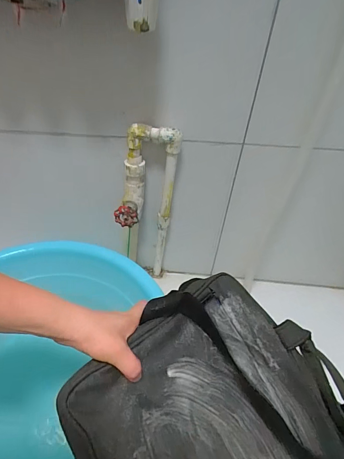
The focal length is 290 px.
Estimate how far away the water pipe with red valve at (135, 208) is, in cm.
63.9
